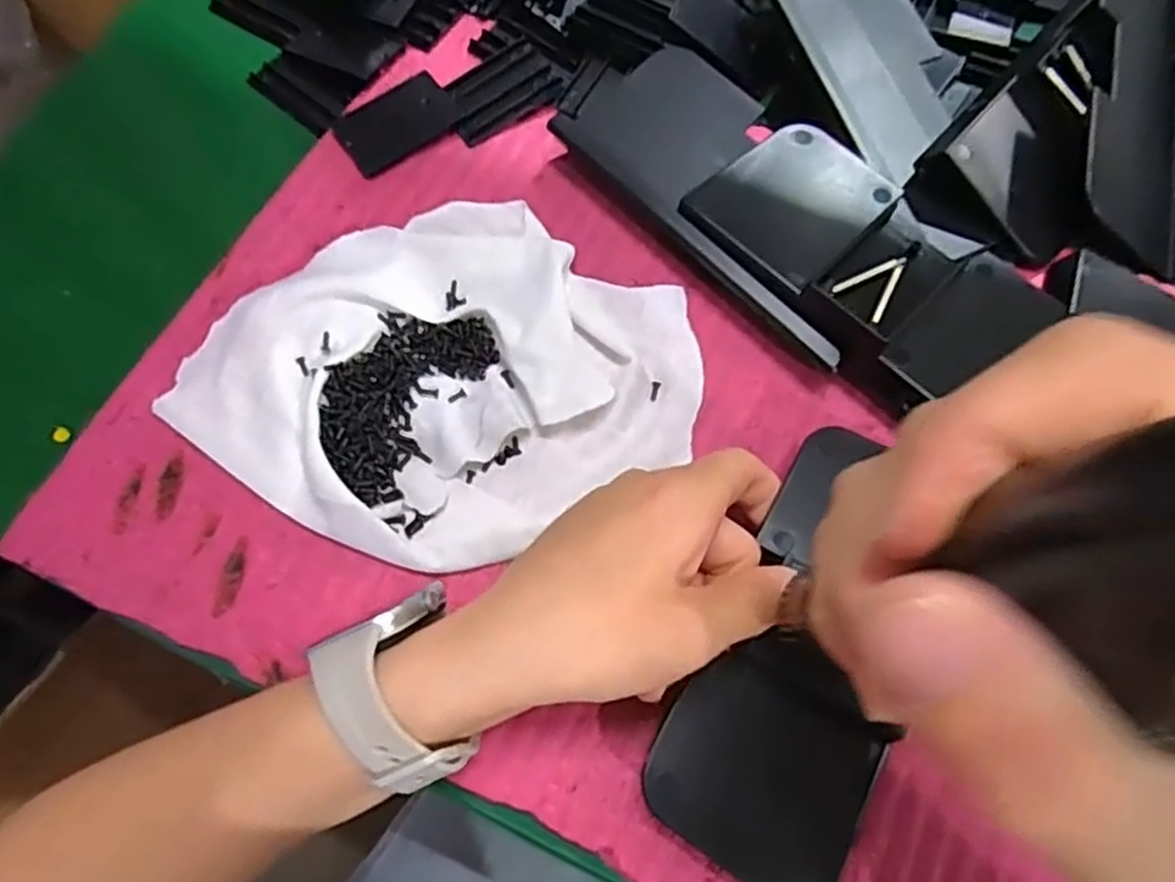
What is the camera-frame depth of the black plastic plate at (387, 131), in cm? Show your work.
Edges: (346, 153), (448, 93)
Actual size across the view ≈ 5.7 cm
Apparent size = √((448 − 346)² + (153 − 93)²) = 118 px
Focal length ≈ 770 px
Depth = focal length × actual size / apparent size = 770 × 5.7 / 118 = 37.2 cm
